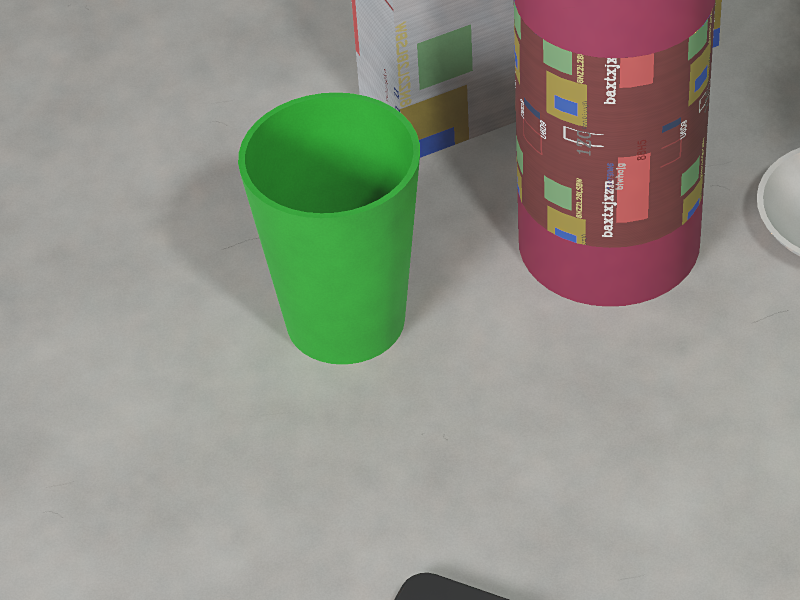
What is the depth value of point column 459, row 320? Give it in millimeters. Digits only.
1103
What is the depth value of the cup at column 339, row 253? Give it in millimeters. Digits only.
1020
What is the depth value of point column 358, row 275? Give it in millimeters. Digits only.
1036
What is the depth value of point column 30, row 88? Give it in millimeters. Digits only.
1232
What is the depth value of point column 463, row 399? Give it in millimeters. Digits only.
1069
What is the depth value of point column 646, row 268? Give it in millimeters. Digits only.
1089
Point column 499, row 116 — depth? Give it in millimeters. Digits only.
1185
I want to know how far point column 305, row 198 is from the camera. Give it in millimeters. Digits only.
1085
